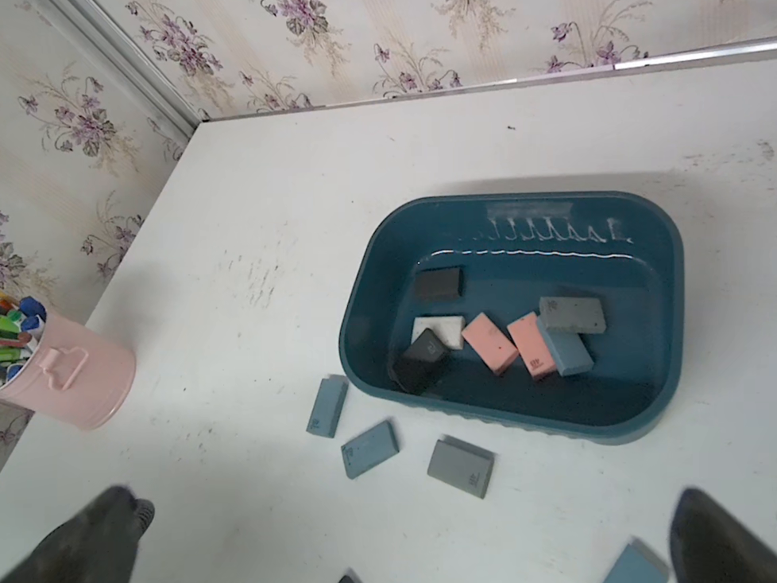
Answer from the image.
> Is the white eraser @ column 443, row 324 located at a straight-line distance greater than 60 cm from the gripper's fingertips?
no
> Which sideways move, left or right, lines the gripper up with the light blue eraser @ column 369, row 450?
left
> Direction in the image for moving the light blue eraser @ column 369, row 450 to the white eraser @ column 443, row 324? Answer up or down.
up
